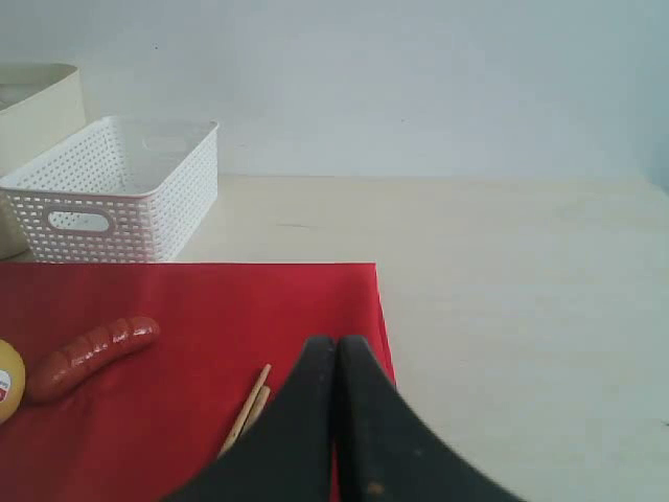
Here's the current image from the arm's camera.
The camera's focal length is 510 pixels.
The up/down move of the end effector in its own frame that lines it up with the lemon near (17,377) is 129 mm down.
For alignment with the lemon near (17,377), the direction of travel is left.
